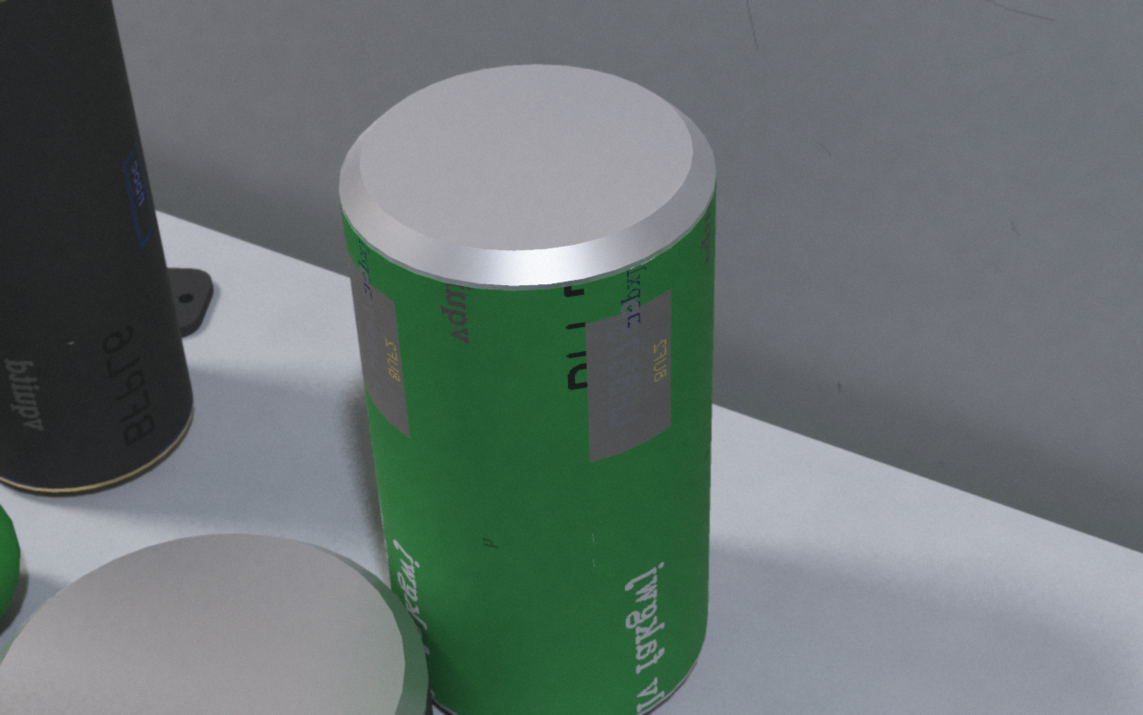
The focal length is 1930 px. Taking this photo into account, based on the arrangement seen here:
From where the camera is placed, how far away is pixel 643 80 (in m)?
0.45

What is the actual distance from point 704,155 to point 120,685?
0.478ft

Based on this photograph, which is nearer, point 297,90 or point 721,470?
point 721,470

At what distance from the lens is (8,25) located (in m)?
0.37

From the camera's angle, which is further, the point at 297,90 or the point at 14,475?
the point at 297,90

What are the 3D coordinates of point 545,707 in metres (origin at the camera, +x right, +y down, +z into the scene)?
(-0.005, 0.069, 0.380)

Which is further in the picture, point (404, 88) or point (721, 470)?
point (404, 88)

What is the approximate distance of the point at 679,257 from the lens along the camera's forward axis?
325 millimetres

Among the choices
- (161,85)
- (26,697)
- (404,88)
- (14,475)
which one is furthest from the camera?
(161,85)

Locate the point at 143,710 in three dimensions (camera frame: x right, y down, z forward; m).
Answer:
(-0.079, 0.065, 0.355)

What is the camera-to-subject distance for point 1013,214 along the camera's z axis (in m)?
0.41

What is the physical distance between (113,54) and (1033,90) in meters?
0.19

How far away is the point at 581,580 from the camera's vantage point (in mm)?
358

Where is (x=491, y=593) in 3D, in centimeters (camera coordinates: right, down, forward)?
(-1.5, 4.4, 36.1)

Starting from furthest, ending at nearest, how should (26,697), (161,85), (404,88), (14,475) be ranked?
(161,85) > (404,88) > (14,475) > (26,697)

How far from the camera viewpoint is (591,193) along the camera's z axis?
326mm

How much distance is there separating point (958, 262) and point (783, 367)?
0.06 metres

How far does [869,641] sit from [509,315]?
5.30 inches

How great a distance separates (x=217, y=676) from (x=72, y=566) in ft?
0.28

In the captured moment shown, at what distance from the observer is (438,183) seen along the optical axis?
0.33 metres

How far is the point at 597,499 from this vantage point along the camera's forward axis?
0.35 m

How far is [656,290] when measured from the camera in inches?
12.77

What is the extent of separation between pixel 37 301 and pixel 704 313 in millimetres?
153
